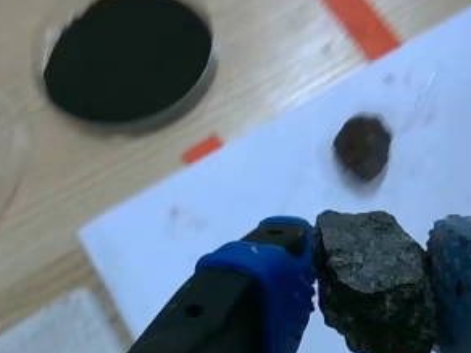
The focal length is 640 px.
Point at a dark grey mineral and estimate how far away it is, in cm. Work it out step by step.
Position in the image: (370, 265)
Edges: (318, 290), (431, 290)
Size in the image = 431 - 318 = 113 px
Real size: about 2.3 cm
Distance from the camera = focal length * real size / size in the image = 640 * 2.3 / 113 = 13.0 cm
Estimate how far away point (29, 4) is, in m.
0.319
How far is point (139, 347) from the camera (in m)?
0.093
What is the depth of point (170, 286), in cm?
27.2
